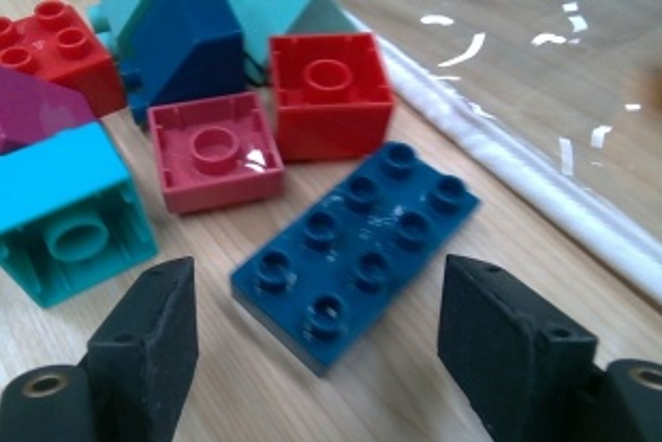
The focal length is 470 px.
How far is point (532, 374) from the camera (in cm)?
6.7
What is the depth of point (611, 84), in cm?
16.4
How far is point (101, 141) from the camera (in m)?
0.101
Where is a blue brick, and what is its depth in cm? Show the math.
Location: (317, 282)
Edge pixels: (314, 205), (399, 290)
Span in the image = sqrt((399 - 314)^2 + (290 - 205)^2) = 120 px
True span: about 2.9 cm
Distance from the camera = focal length * true span / span in the image = 470 * 2.9 / 120 = 11.4 cm
